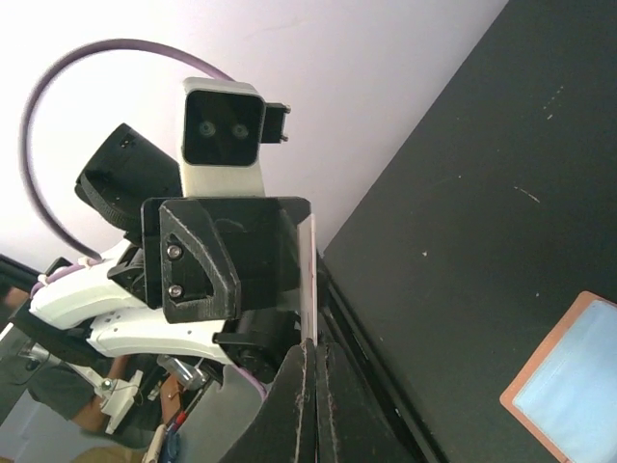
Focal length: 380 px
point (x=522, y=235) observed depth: 0.353m
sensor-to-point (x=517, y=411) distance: 0.272m
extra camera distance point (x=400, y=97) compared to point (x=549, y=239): 0.376m
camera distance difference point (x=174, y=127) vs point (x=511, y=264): 0.276m
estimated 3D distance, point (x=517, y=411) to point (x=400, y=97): 0.577m
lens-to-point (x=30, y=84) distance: 0.571m
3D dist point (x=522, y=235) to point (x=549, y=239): 0.028m
